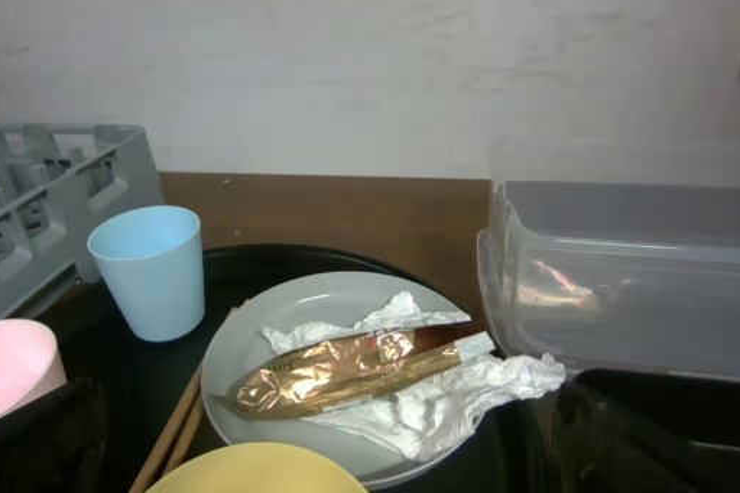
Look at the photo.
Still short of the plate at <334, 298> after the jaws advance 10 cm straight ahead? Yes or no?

Yes

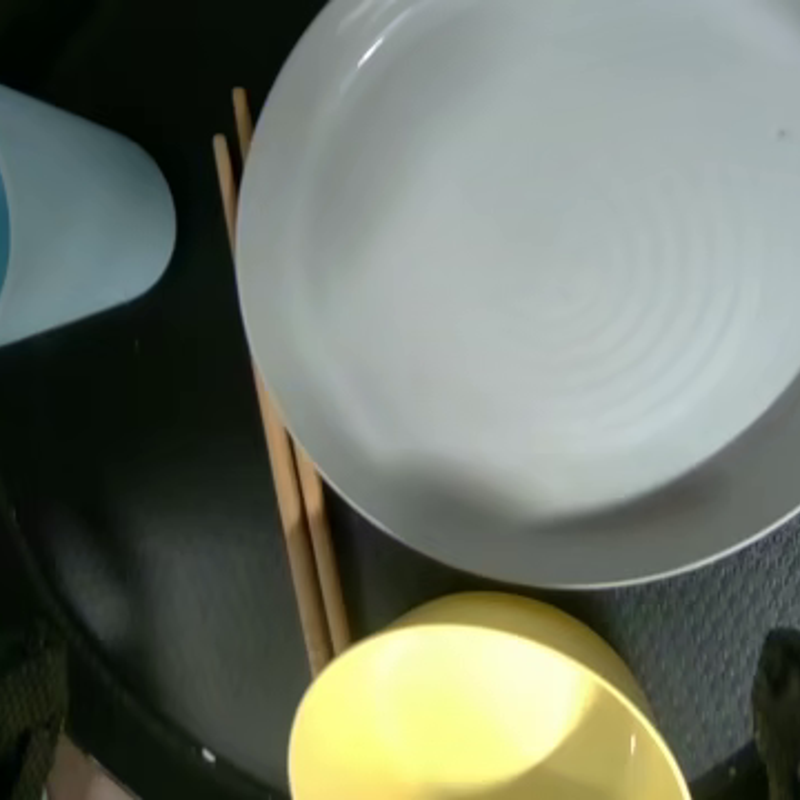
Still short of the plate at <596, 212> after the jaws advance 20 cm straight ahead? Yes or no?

No

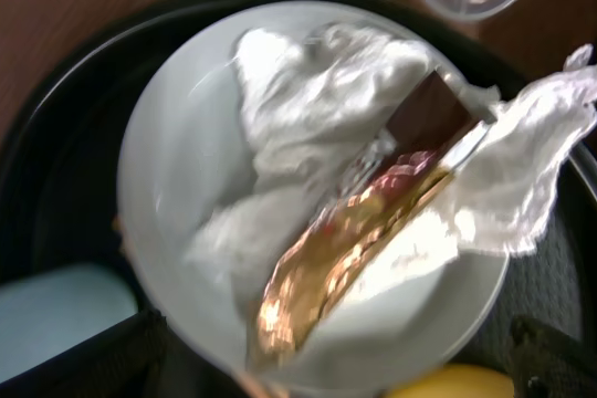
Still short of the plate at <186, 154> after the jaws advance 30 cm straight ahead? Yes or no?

No

